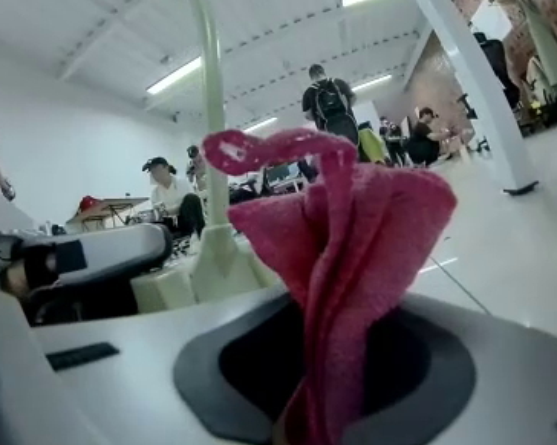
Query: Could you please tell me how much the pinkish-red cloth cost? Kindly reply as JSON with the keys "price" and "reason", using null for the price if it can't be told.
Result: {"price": null, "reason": "The cost of the cloth can't be told from the photo."}
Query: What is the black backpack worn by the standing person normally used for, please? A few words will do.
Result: Carrying personal belongings
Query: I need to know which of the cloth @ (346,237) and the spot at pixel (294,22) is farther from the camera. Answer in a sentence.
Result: That would be the spot at pixel (294,22).
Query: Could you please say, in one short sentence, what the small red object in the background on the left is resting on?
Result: The small red object is on a brown table.
